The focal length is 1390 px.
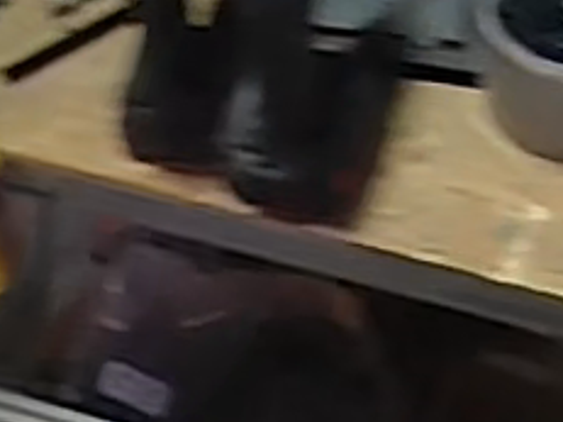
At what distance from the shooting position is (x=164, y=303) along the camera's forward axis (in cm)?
129.6

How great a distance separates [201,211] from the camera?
854mm

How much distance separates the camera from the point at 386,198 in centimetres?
84.0

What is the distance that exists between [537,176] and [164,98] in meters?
0.234

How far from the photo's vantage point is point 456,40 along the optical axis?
0.884 metres

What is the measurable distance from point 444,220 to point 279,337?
517 mm

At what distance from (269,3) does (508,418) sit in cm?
55.9

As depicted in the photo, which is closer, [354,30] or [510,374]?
[354,30]

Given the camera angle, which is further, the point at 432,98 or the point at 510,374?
the point at 510,374

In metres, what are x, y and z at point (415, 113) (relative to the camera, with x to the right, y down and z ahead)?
(0.085, -0.062, 0.876)

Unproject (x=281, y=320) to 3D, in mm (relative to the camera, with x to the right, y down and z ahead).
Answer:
(1, 103, 1316)

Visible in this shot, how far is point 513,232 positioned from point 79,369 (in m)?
0.585

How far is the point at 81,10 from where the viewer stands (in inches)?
37.49

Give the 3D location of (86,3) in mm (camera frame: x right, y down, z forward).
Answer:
(-133, -142, 954)

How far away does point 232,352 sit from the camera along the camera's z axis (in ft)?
4.330

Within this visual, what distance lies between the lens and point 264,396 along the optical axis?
132.5cm

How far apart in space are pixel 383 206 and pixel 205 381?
20.70 inches

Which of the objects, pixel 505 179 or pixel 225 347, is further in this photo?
pixel 225 347

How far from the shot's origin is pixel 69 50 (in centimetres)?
93.4

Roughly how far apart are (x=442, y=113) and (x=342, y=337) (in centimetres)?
47.8

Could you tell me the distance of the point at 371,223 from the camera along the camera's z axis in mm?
823
